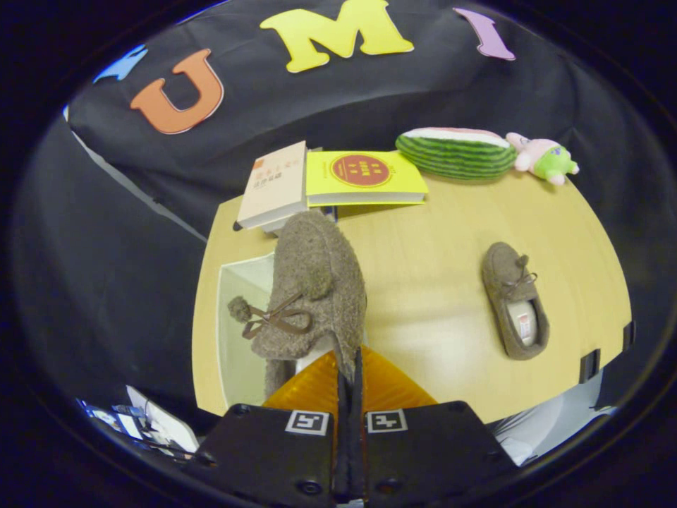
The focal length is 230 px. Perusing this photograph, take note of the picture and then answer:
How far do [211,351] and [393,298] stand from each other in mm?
471

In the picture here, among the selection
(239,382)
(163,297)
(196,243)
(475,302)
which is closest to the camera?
(239,382)

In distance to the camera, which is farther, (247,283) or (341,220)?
(341,220)

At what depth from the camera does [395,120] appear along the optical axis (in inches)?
23.06

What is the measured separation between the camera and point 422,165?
19.64 inches

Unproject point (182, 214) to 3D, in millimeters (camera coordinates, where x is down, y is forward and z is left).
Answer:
(-210, 844, 694)

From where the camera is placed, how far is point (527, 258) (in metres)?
0.28

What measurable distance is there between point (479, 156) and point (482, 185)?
0.341ft

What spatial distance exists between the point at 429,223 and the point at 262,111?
1.937ft

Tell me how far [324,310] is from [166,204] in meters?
1.02

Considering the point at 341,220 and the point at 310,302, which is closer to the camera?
the point at 310,302

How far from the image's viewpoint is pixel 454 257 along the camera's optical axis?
1.350 feet

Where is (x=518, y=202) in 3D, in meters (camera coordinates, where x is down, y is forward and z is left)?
(-0.149, 0.417, -0.427)

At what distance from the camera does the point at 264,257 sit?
328 millimetres

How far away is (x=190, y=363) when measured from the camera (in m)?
0.73

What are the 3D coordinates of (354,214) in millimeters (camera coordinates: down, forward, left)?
(-108, 538, -37)

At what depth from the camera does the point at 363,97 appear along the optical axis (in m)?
0.52

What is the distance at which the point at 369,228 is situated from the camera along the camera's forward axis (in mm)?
505

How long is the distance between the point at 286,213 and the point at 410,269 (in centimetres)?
28.6

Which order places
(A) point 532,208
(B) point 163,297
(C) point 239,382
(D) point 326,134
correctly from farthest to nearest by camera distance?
(B) point 163,297 > (D) point 326,134 > (A) point 532,208 > (C) point 239,382

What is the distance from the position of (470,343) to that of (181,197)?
1.07m

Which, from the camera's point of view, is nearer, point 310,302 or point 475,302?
point 310,302

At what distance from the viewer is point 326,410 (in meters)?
0.07
